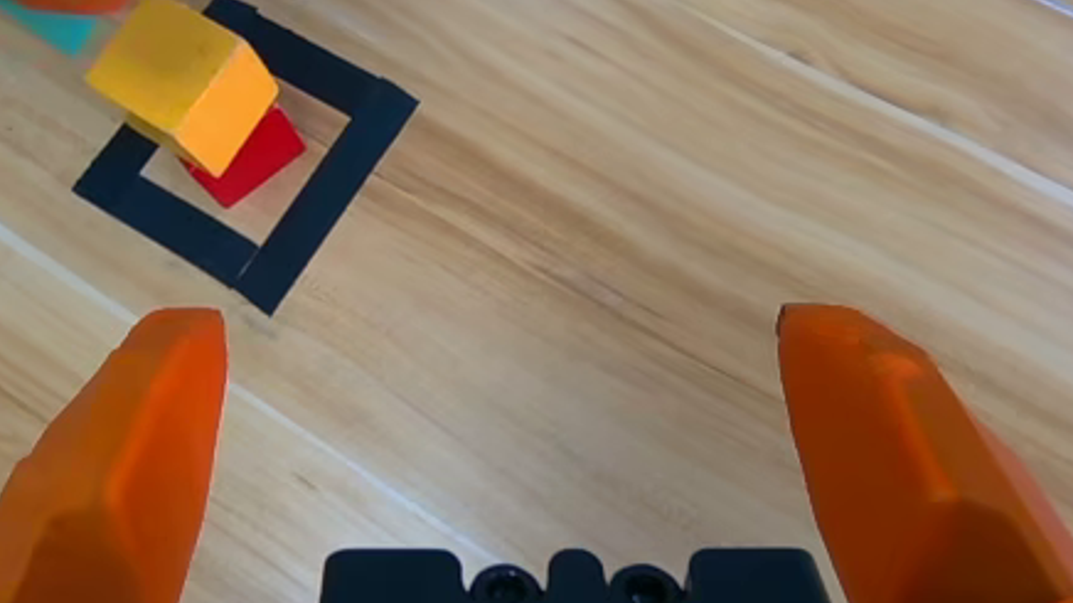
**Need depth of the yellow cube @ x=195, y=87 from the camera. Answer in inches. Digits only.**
11.9

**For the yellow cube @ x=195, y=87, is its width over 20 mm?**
Yes.

